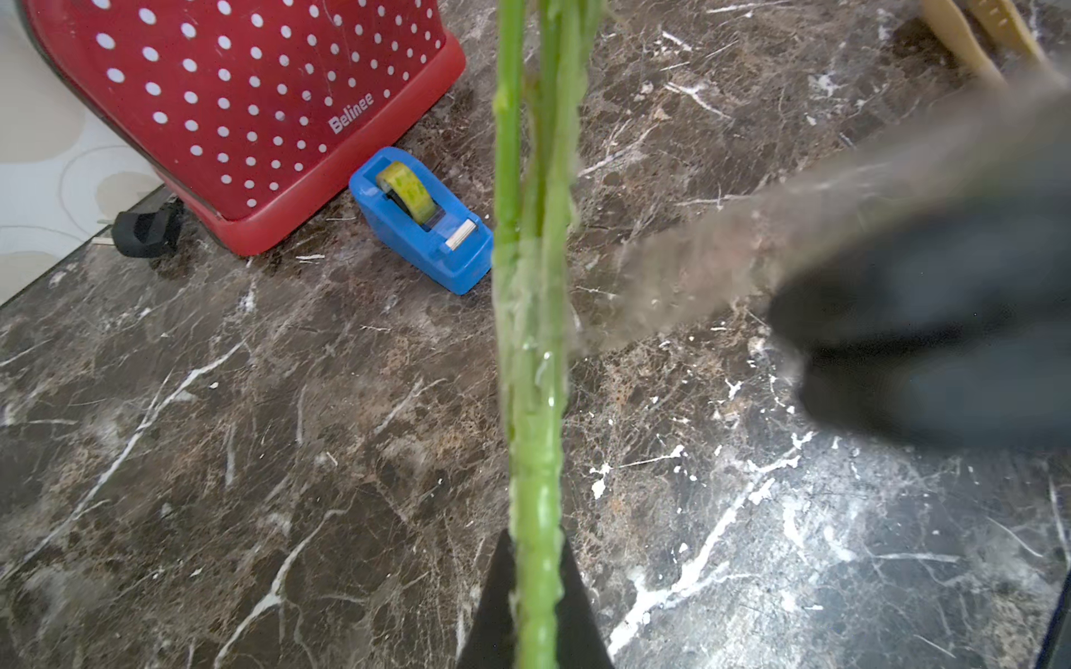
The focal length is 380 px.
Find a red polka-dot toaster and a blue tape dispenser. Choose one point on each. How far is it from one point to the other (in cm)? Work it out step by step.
Red polka-dot toaster: at (258, 96), depth ≈ 25.5 cm
Blue tape dispenser: at (421, 221), depth ≈ 28.4 cm
Difference across the image ≈ 12.6 cm
Depth difference = 28.4 - 25.5 = 2.9 cm
Total distance = √(difference across the image² + depth difference²) = √(12.6² + 2.9²) = 12.9 cm
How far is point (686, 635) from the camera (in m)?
0.212
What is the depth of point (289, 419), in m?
0.277
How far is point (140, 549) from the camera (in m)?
0.253
